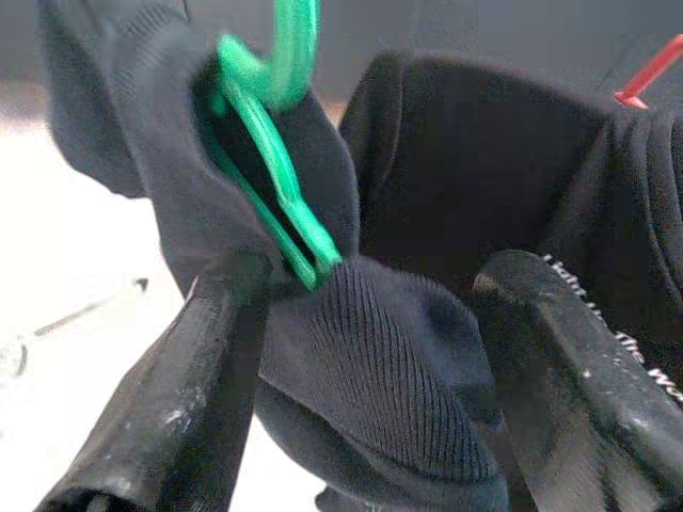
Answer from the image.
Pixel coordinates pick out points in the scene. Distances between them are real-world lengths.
A straight line from the point at (x=349, y=344) to the point at (x=450, y=483) would be four centimetres long.
The black garment at pixel (x=375, y=352) sits nine centimetres from the camera.
The camera is separated from the point at (x=448, y=444) by nine centimetres.
In this photo, of the point at (x=347, y=477) and the point at (x=470, y=464), the more distant one is the point at (x=347, y=477).
The distance from the camera to the point at (x=349, y=344) is nine centimetres.
Relative to the camera, the point at (x=450, y=483) sits at a depth of nine centimetres.
The image puts the point at (x=496, y=329) at a depth of eight centimetres.
